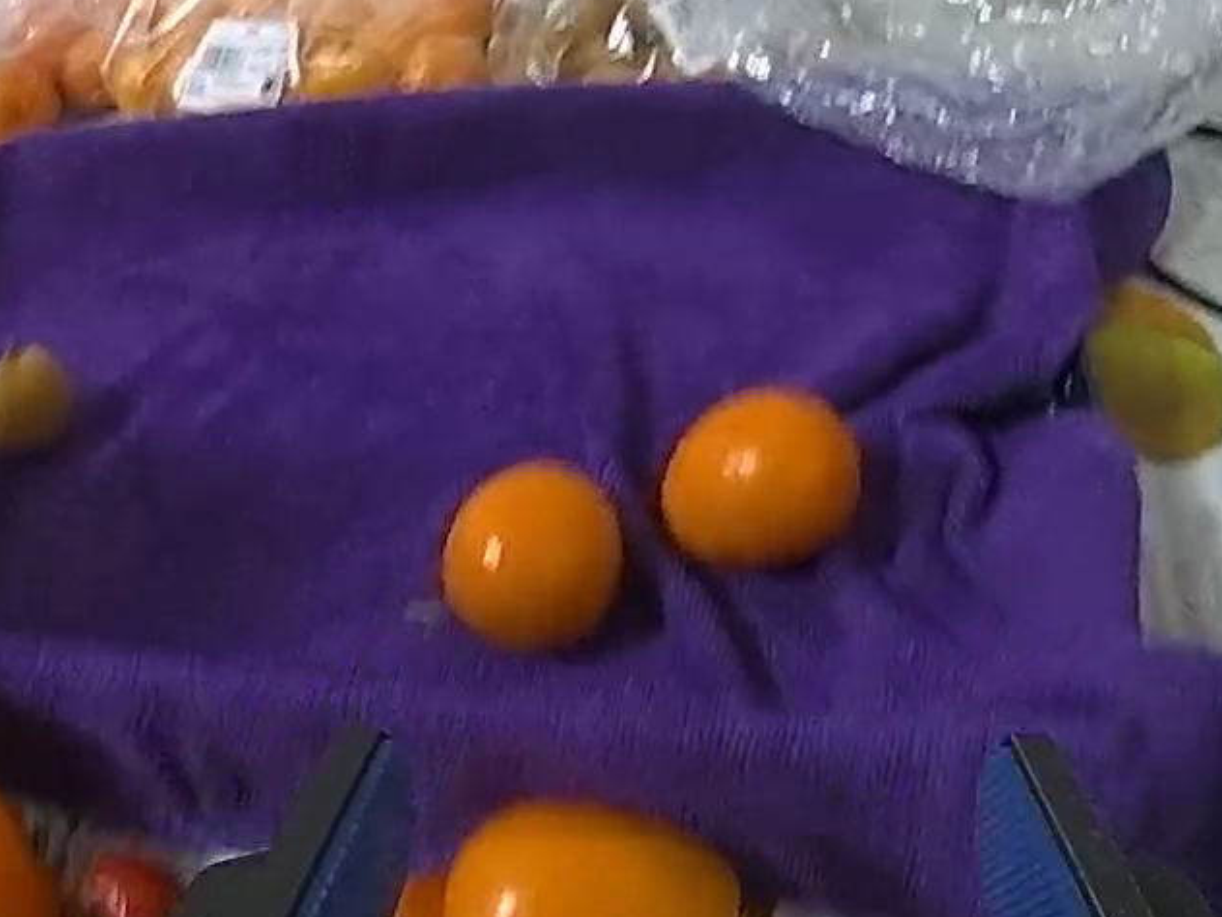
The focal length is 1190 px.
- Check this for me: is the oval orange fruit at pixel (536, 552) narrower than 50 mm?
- yes
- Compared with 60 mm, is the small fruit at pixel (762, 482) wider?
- no
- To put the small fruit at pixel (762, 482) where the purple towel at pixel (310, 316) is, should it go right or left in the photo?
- left
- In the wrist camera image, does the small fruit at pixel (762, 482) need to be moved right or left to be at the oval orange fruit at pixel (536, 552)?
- left
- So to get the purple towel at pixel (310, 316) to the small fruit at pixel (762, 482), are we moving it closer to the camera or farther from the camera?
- closer
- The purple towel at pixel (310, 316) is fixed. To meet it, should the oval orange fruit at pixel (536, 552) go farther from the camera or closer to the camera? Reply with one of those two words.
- farther
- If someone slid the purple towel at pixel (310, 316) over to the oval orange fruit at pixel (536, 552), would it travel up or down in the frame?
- down
